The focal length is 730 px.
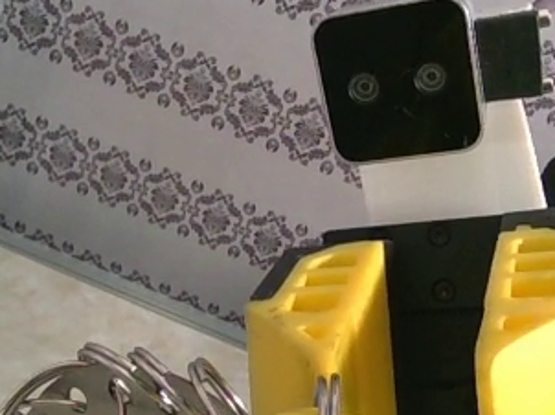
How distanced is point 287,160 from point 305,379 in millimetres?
614

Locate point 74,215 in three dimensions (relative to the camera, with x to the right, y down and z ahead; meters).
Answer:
(-0.225, 0.009, 0.821)

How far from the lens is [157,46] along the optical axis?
2.356 feet

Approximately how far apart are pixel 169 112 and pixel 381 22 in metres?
0.575

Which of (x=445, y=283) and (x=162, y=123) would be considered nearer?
(x=445, y=283)

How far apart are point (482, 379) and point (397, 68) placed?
10.0 centimetres

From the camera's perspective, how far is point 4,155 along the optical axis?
2.660ft

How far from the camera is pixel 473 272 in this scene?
0.617 ft

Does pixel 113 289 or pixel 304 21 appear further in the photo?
pixel 113 289

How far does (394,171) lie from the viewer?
202mm

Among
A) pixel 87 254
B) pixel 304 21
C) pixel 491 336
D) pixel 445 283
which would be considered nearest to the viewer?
pixel 491 336

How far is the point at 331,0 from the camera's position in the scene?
2.163 feet

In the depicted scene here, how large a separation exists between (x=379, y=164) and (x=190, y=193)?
1.921 feet

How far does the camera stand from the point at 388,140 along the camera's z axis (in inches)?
7.75

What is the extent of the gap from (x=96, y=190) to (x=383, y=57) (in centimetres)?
65.2

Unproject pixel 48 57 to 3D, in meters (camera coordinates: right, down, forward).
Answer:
(-0.233, -0.154, 0.750)

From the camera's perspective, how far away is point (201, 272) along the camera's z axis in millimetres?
813

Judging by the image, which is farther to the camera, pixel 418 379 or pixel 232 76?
pixel 232 76

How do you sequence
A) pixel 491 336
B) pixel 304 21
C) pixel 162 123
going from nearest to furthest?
1. pixel 491 336
2. pixel 304 21
3. pixel 162 123

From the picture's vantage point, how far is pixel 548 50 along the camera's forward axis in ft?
2.071

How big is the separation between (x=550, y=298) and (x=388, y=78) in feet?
0.275

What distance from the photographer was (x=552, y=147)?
2.182 ft

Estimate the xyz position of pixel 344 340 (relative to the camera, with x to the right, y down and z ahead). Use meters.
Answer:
(0.012, 0.024, 0.131)
